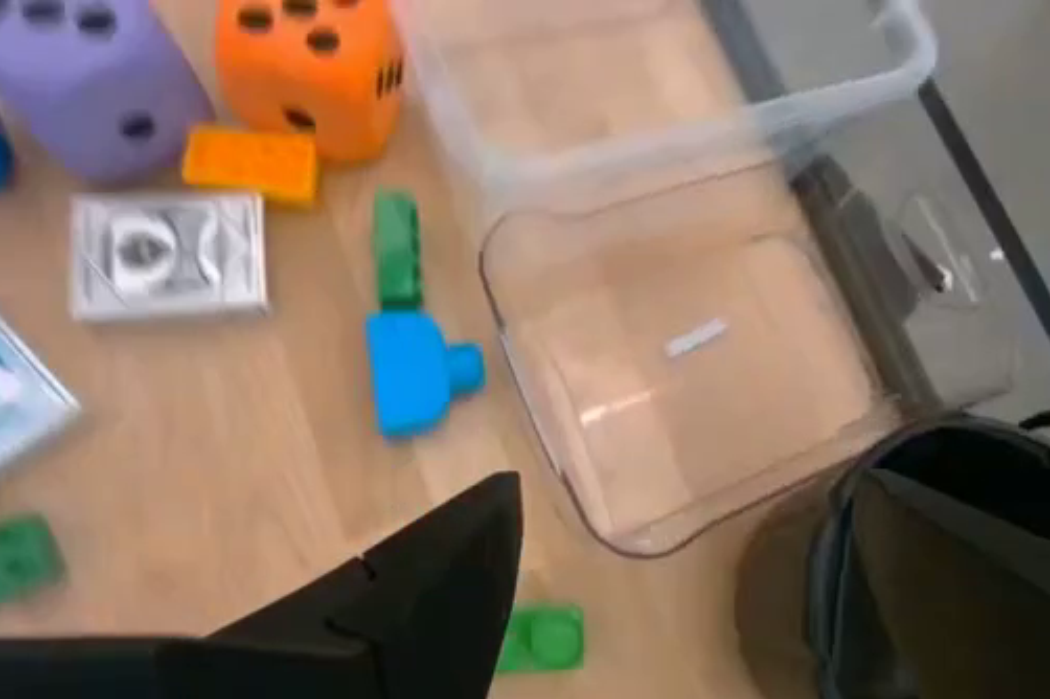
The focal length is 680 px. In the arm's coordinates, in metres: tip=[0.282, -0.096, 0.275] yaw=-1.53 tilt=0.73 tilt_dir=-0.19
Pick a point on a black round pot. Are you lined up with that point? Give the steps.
Black round pot: at (1032, 503)
Going straight down, the gripper lands at: (534, 584)
Offset right in the picture ≈ 0.228 m
Offset up in the picture ≈ 0.035 m
Picture right, in the arm's axes = (cos(yaw), sin(yaw)) = (cos(-1.53), sin(-1.53)) = (0.041, -0.999)
Picture up, in the arm's axes = (-sin(yaw), cos(yaw)) = (0.999, 0.041)
Move = offset right × picture right + offset up × picture up = 0.228 × (0.041, -0.999) + 0.035 × (0.999, 0.041) = (0.044, -0.226) m
New position = tip + move = (0.282, -0.096) + (0.044, -0.226) = (0.326, -0.322) m
Length of the move = √(0.044² + (-0.226)²) = 0.230 m
Lined up (within 0.02 m)? 0.230 ≥ 0.02, so no
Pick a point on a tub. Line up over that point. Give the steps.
Tub: at (659, 84)
Going straight down, the gripper lands at: (534, 584)
Offset right in the picture ≈ 0.071 m
Offset up in the picture ≈ 0.342 m
Picture right, in the arm's axes = (cos(yaw), sin(yaw)) = (cos(-1.53), sin(-1.53)) = (0.041, -0.999)
Picture up, in the arm's axes = (-sin(yaw), cos(yaw)) = (0.999, 0.041)
Move = offset right × picture right + offset up × picture up = 0.071 × (0.041, -0.999) + 0.342 × (0.999, 0.041) = (0.345, -0.057) m
New position = tip + move = (0.282, -0.096) + (0.345, -0.057) = (0.627, -0.153) m
Length of the move = √(0.345² + (-0.057)²) = 0.350 m
Lined up to begin with (within 0.02 m)? 0.350 ≥ 0.02, so no
